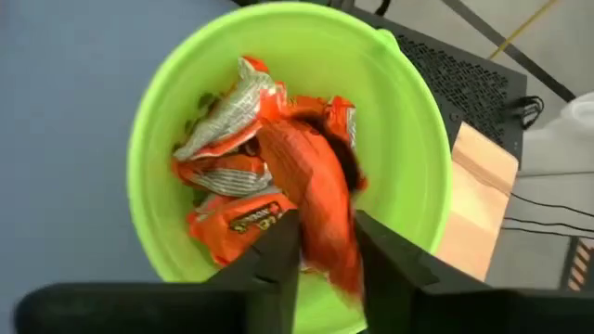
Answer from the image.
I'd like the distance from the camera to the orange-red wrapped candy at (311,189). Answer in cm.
9cm
